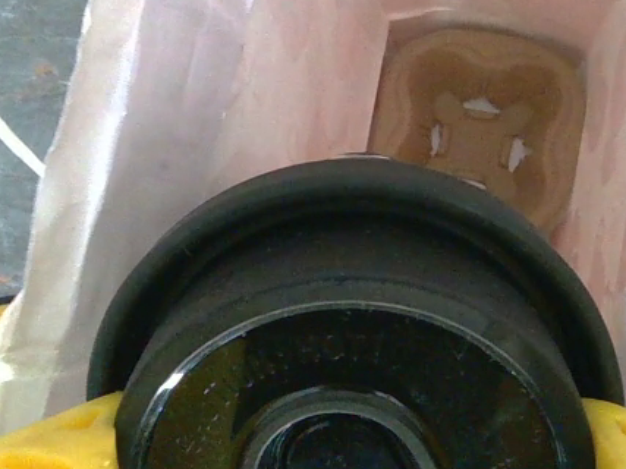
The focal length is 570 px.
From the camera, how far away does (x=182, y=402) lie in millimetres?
76

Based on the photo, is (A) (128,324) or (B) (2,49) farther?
(B) (2,49)

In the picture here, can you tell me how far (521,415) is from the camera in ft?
0.241

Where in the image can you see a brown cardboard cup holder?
(481,119)

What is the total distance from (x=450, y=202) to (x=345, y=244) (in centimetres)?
1.6

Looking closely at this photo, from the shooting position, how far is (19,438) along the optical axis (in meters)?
0.081

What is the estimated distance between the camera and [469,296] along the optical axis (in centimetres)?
6.9

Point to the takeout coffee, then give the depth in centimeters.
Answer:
[351,370], 7.4 centimeters

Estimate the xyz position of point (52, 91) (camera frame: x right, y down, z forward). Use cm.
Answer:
(-18.0, -10.0, 41.3)

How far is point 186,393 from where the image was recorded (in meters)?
0.075

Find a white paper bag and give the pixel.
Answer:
(175, 119)

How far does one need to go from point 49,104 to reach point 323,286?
40.3cm

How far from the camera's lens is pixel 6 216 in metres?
0.422

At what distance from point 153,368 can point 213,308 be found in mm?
11

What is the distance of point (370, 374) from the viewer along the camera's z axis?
0.244ft

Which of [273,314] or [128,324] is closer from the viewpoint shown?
[273,314]

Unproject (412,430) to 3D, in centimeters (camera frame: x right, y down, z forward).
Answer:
(1.3, 2.5, 7.3)

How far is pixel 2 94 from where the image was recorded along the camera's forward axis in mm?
424

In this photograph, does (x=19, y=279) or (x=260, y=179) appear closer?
(x=260, y=179)
